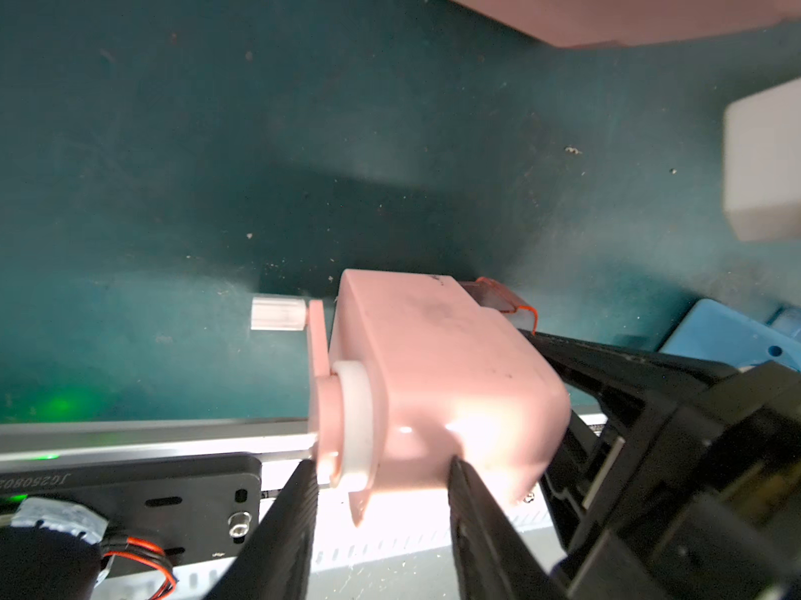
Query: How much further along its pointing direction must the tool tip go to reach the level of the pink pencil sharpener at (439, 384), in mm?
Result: 6 mm.
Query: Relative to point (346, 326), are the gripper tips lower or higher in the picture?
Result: Lower.
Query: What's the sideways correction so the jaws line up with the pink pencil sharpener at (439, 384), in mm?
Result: 14 mm right.
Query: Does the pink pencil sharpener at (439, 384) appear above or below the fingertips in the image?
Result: Above.
